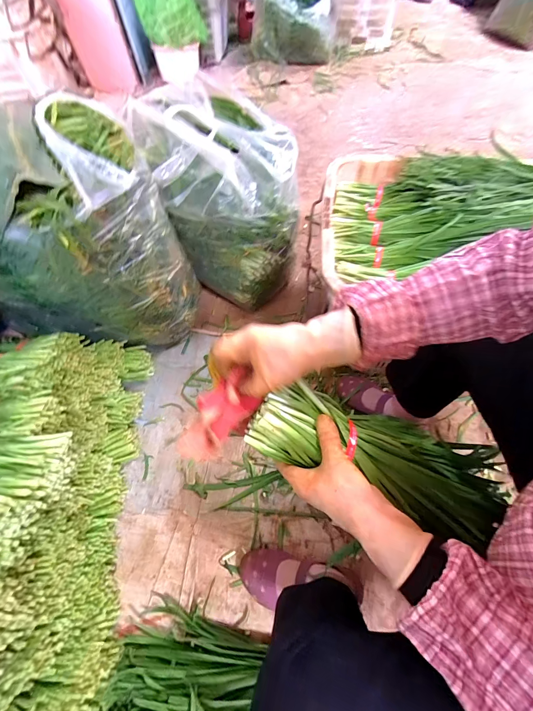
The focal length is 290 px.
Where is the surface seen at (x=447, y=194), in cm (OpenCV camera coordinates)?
(38.4, -34.1, 62.0)

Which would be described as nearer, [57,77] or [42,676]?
[42,676]

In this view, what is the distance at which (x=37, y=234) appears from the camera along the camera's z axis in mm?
473

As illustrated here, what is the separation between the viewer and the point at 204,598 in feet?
1.95

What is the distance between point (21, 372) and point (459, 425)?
972 mm

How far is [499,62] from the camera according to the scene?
166.9cm

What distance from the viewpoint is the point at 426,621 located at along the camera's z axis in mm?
232

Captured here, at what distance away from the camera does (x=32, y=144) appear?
19.91 inches

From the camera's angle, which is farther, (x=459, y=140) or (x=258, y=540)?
(x=459, y=140)

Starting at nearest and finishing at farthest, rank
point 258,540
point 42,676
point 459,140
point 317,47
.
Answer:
point 42,676 < point 258,540 < point 459,140 < point 317,47

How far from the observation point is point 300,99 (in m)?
1.61

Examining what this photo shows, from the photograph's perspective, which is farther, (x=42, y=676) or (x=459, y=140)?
(x=459, y=140)

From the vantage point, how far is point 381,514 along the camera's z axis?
289 millimetres

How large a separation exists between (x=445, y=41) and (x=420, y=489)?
2760 mm

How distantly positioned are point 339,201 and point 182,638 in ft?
3.23

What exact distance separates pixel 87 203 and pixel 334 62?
2116 mm

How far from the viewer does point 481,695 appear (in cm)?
21.8

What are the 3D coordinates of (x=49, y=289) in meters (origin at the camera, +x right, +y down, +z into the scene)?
(-0.426, -0.129, 0.576)

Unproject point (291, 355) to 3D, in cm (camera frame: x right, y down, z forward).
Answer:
(2.7, 0.0, 31.9)

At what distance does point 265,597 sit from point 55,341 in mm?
653

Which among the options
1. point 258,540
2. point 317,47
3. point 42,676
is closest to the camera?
point 42,676

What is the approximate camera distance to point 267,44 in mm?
1728

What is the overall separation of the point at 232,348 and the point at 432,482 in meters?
0.31
